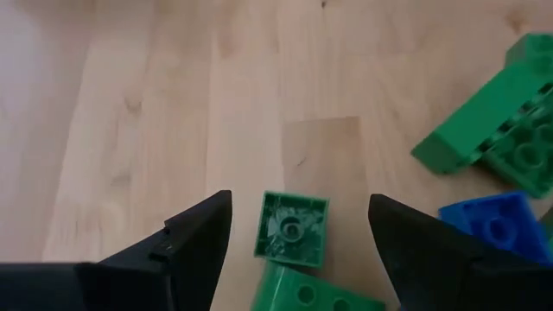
### Estimate how far from the lens point (187,97) is. Give it in millimetres.
188 millimeters

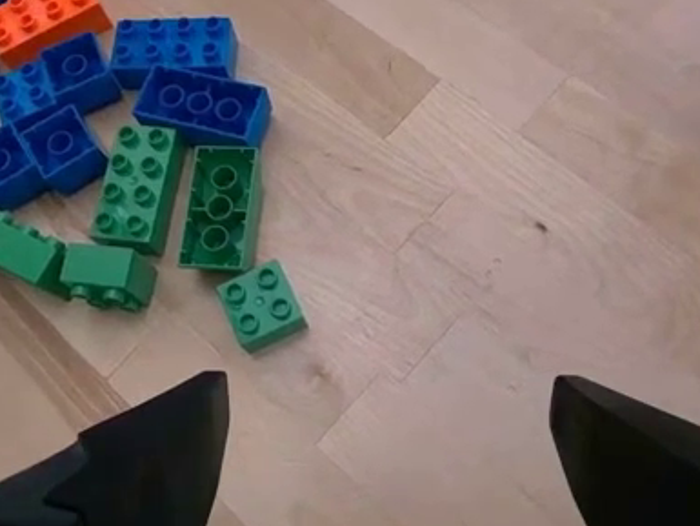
### Estimate how far from the lens point (560,408) is. Give it in millimetres.
102 millimeters

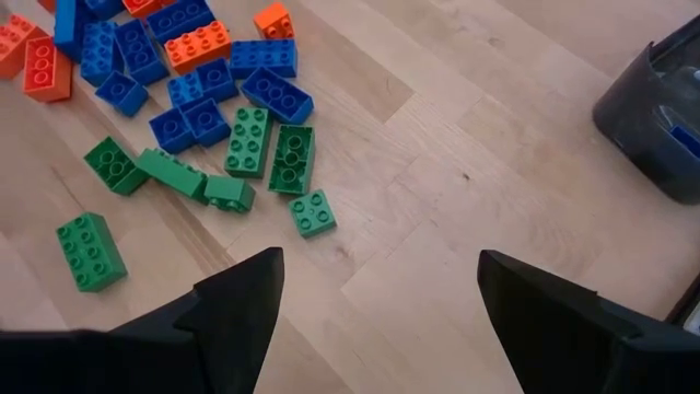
### Estimate how far from the lens point (436,47) is. Give it in millimetres.
366 millimeters

